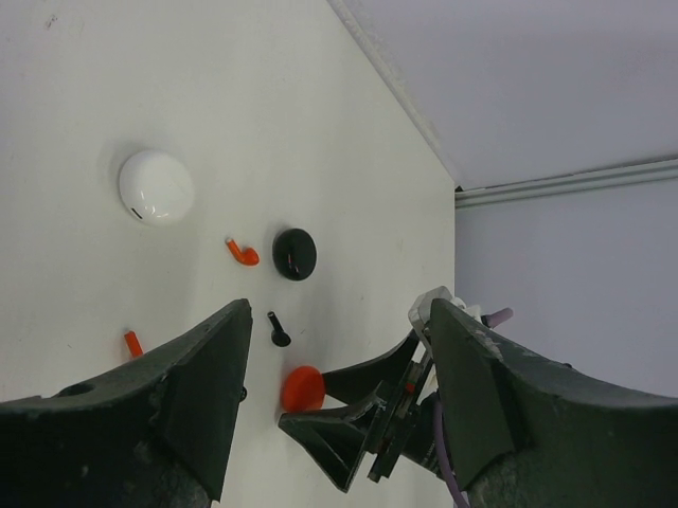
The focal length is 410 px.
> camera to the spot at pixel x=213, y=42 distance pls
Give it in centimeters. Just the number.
33.1
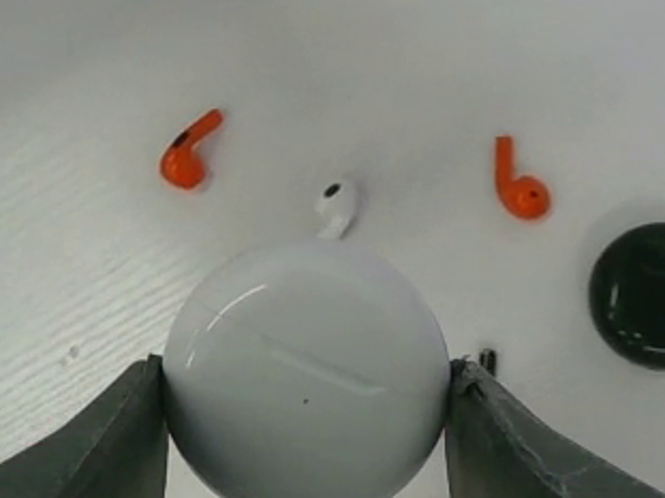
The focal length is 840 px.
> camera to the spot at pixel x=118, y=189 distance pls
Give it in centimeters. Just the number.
30.9
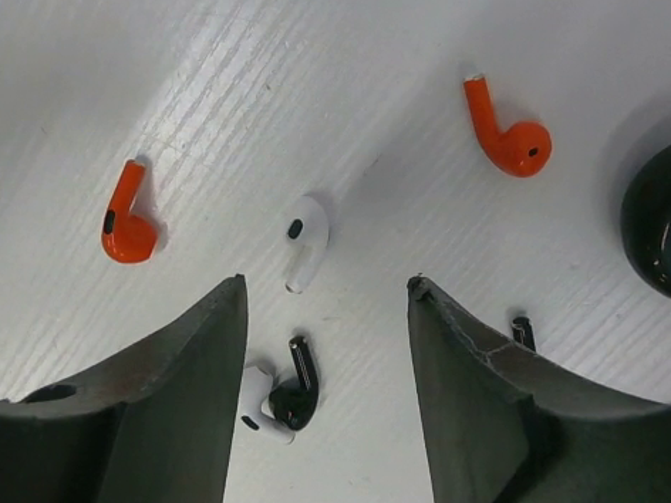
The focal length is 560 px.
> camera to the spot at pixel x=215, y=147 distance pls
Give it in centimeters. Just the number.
16.8
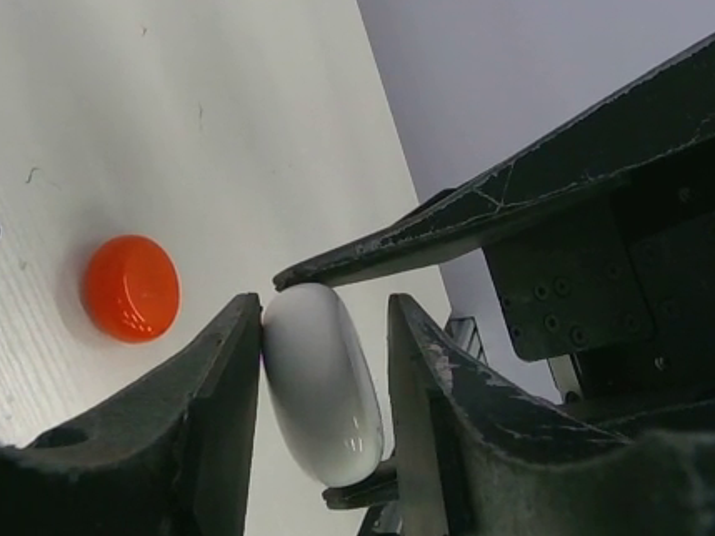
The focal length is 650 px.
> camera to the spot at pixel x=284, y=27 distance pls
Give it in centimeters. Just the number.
50.6
